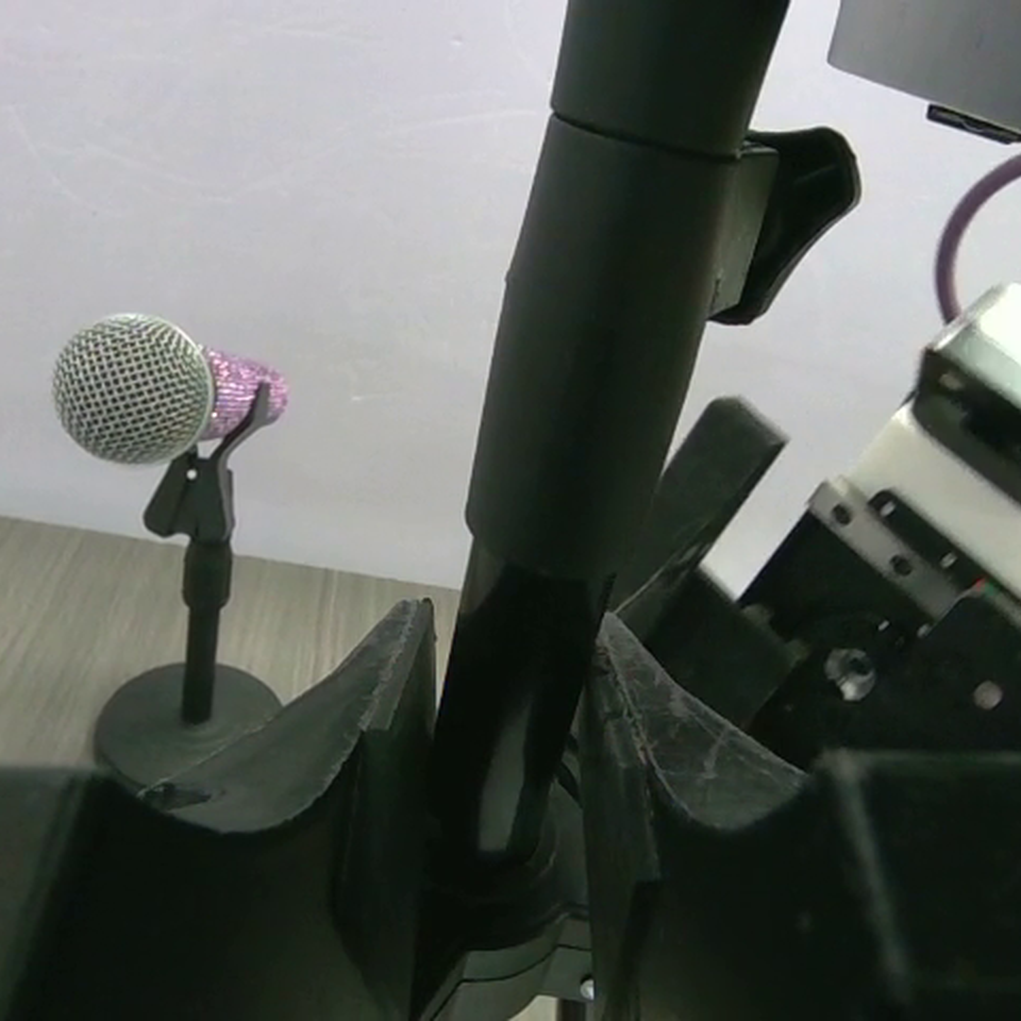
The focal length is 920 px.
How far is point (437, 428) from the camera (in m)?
0.684
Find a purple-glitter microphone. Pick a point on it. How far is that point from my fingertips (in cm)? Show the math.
Where the fingertips would meet: at (501, 626), depth ≈ 14.9 cm
Purple-glitter microphone: at (149, 392), depth ≈ 29.5 cm
Ahead = object depth − fingertip depth = 29.5 − 14.9 = 14.6 cm
Right of the fingertips ≈ -11.6 cm
Down from the fingertips ≈ -5.8 cm
Straight-line distance = √(ahead² + right² + down²) = √(14.6² + (-11.6)² + (-5.8)²) = 19.5 cm
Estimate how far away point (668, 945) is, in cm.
6.0
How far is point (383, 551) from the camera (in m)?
0.731
